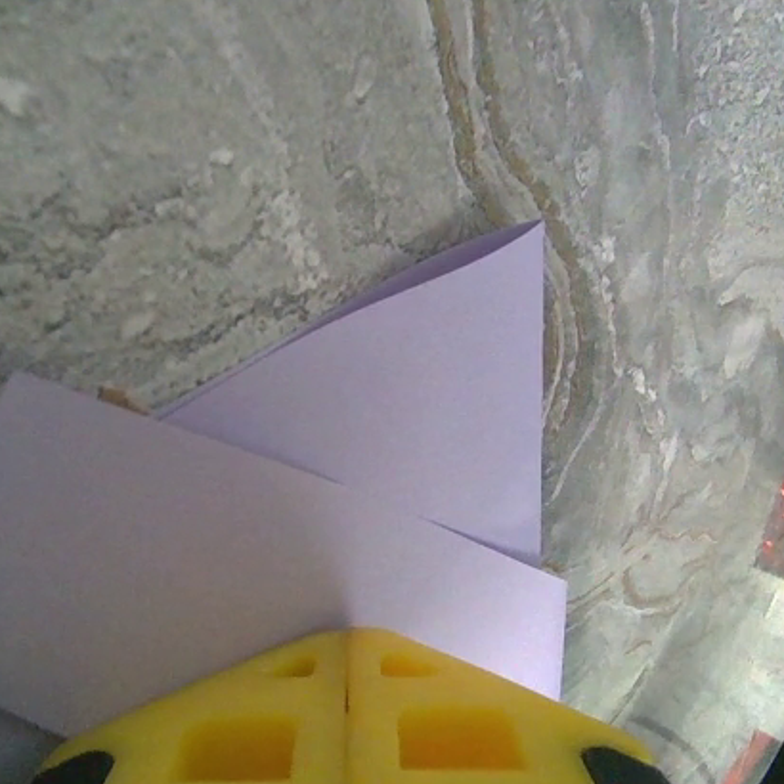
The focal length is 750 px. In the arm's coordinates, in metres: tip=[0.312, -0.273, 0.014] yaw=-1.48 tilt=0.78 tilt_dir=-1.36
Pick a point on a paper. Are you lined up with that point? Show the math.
Paper: at (109, 555)
Going straight down, the gripper lands at: (332, 666)
Gap right in the picture: about -0.027 m
Gap up in the picture: about 0.030 m
Picture right, in the arm's axes = (cos(yaw), sin(yaw)) = (cos(-1.48), sin(-1.48)) = (0.091, -0.996)
Picture up, in the arm's axes = (-sin(yaw), cos(yaw)) = (0.996, 0.091)
Move = gap right * picture right + gap up * picture up = -0.027 * (0.091, -0.996) + 0.030 * (0.996, 0.091) = (0.027, 0.030) m
Target = tip + move = (0.312, -0.273) + (0.027, 0.030) = (0.339, -0.243) m
Length of the move = sqrt(0.027^2 + 0.030^2) = 0.040 m
Lined up (within 0.02 m)? 0.040 >= 0.02, so no
